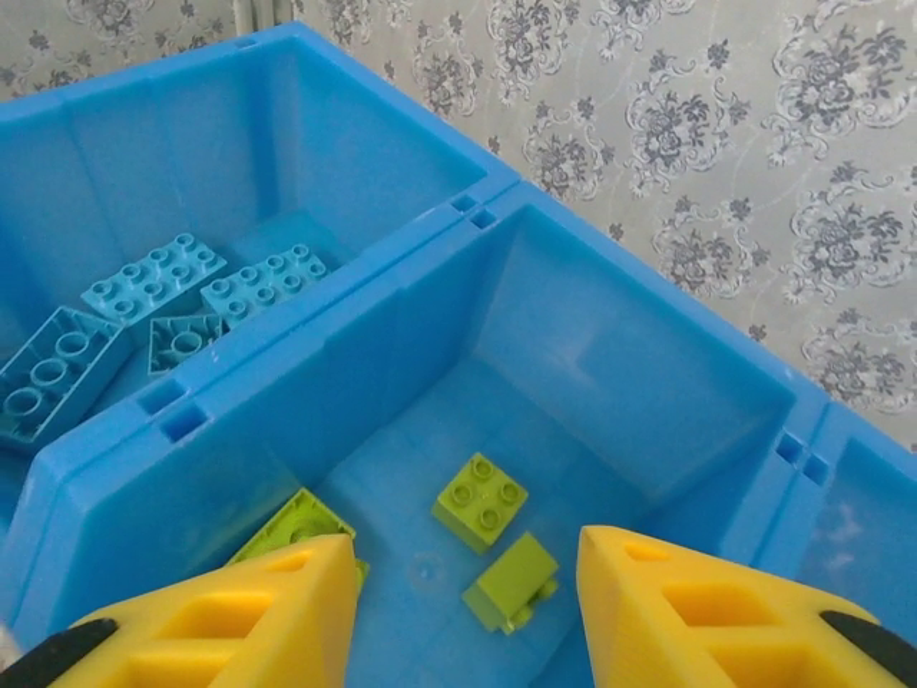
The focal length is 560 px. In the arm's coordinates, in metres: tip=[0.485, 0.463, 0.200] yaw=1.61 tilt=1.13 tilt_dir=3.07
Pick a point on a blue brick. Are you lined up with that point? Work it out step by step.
Blue brick: pixel (65, 366)
Spot straight below the gripper: (418, 631)
Offset right in the picture ≈ -0.151 m
Offset up in the picture ≈ 0.119 m
Picture right, in the arm's axes = (cos(yaw), sin(yaw)) = (cos(1.61), sin(1.61)) = (-0.039, 0.999)
Picture up, in the arm's axes = (-sin(yaw), cos(yaw)) = (-0.999, -0.039)
Move = offset right × picture right + offset up × picture up = -0.151 × (-0.039, 0.999) + 0.119 × (-0.999, -0.039) = (-0.113, -0.155) m
Goal = tip + move = (0.485, 0.463) + (-0.113, -0.155) = (0.372, 0.308) m
Distance to move = √((-0.113)² + (-0.155)²) = 0.192 m
Lined up (within 0.02 m)? 0.192 ≥ 0.02, so no
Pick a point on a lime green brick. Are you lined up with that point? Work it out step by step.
Lime green brick: pixel (482, 498)
Spot straight below the gripper: (418, 631)
Offset right in the picture ≈ 0.039 m
Offset up in the picture ≈ 0.075 m
Picture right, in the arm's axes = (cos(yaw), sin(yaw)) = (cos(1.61), sin(1.61)) = (-0.039, 0.999)
Picture up, in the arm's axes = (-sin(yaw), cos(yaw)) = (-0.999, -0.039)
Move = offset right × picture right + offset up × picture up = 0.039 × (-0.039, 0.999) + 0.075 × (-0.999, -0.039) = (-0.076, 0.036) m
Goal = tip + move = (0.485, 0.463) + (-0.076, 0.036) = (0.409, 0.499) m
Distance to move = √((-0.076)² + 0.036²) = 0.084 m
Lined up (within 0.02 m)? 0.084 ≥ 0.02, so no
